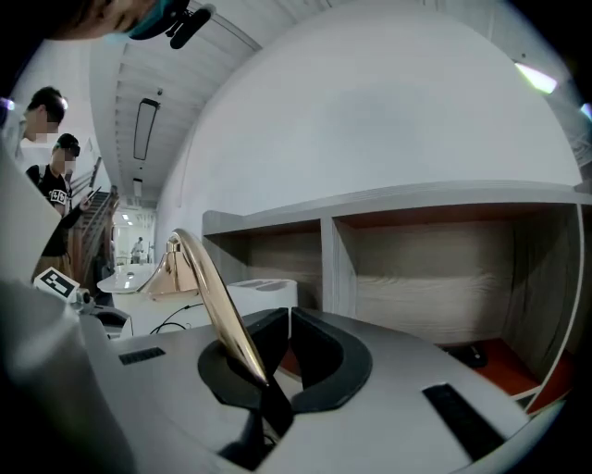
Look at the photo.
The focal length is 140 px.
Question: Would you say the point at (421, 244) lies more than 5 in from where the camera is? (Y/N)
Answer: Y

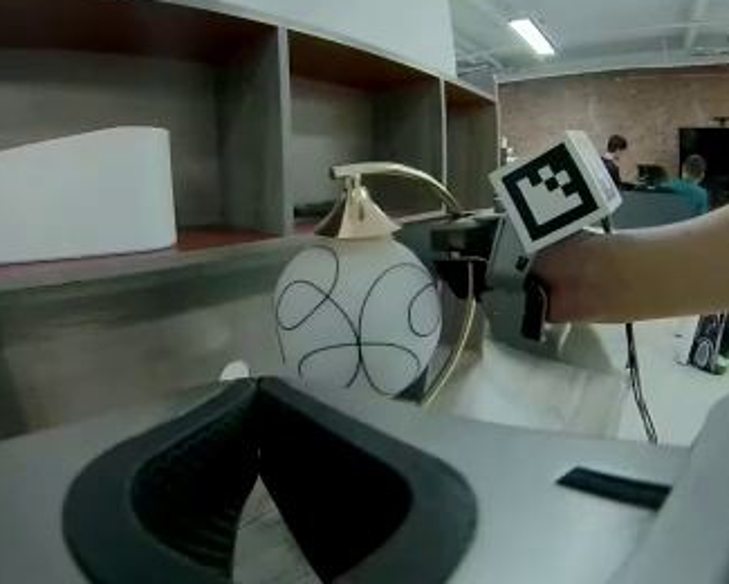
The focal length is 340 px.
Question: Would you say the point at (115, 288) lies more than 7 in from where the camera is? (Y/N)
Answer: Y

